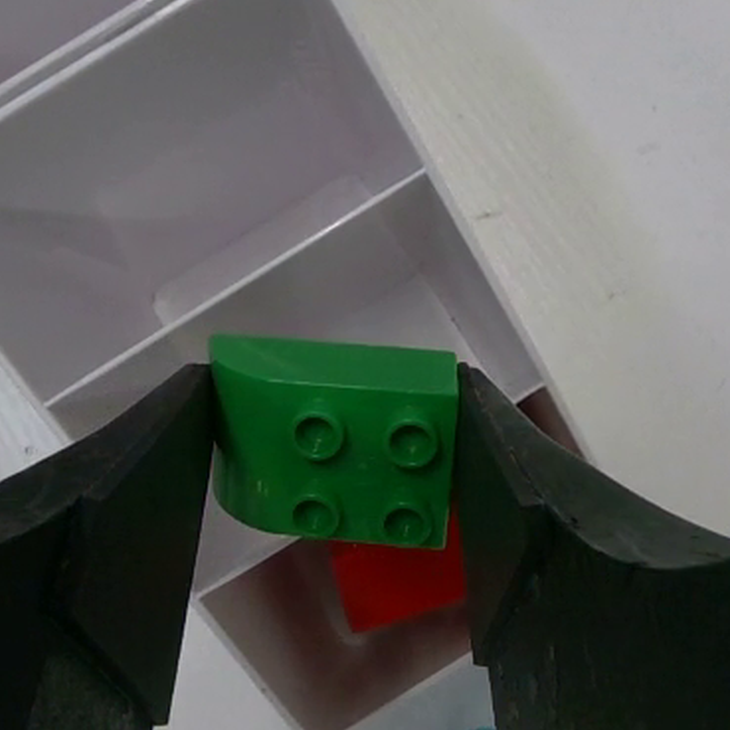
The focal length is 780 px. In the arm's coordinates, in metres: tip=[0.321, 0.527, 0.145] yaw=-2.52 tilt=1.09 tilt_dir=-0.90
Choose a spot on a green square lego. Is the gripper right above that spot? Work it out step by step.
Green square lego: pixel (337, 430)
Where the gripper would land: (330, 384)
Error right in the picture ≈ 0.004 m
Error up in the picture ≈ -0.009 m
Picture right, in the arm's axes = (cos(yaw), sin(yaw)) = (cos(-2.52), sin(-2.52)) = (-0.813, -0.582)
Picture up, in the arm's axes = (-sin(yaw), cos(yaw)) = (0.582, -0.813)
Move = error right × picture right + error up × picture up = 0.004 × (-0.813, -0.582) + (-0.009) × (0.582, -0.813) = (-0.008, 0.005) m
New position = tip + move = (0.321, 0.527) + (-0.008, 0.005) = (0.313, 0.532) m
Distance to move = √((-0.008)² + 0.005²) = 0.009 m
Lined up (within 0.02 m)? 0.009 < 0.02, so yes
